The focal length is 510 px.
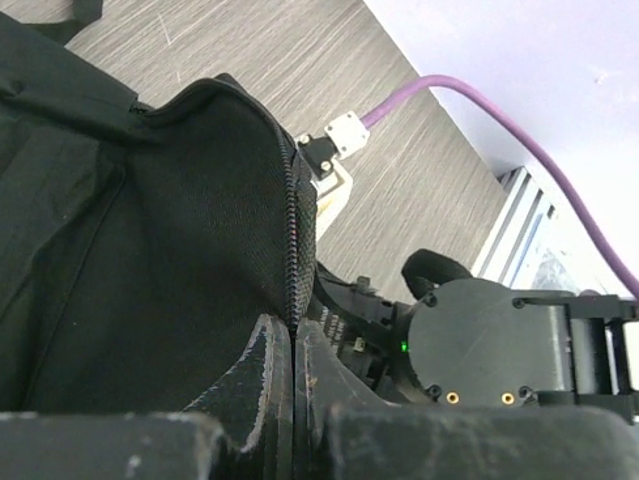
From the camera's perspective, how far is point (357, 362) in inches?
10.33

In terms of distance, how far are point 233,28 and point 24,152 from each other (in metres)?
0.23

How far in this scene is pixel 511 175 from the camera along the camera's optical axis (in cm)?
68.9

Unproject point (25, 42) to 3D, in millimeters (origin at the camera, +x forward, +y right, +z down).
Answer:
(324, -187, -126)

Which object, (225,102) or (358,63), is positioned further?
(358,63)

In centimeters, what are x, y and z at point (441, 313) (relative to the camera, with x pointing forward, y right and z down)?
(20.5, 4.8, 2.9)

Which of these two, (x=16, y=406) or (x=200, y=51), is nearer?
(x=16, y=406)

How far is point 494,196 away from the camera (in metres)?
0.65

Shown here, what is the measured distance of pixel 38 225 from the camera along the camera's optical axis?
312mm

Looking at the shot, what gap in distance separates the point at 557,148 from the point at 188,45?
449mm

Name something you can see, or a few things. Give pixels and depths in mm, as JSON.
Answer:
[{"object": "student bag", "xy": [80, 249], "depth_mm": 326}]

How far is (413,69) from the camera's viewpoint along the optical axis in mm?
611

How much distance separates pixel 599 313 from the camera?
21.4 cm

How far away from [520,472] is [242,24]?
0.50m

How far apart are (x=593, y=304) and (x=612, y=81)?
434 millimetres

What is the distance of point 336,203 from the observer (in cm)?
30.3

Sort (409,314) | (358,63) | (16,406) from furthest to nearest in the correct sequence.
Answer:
(358,63), (16,406), (409,314)

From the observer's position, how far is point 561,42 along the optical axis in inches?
21.63
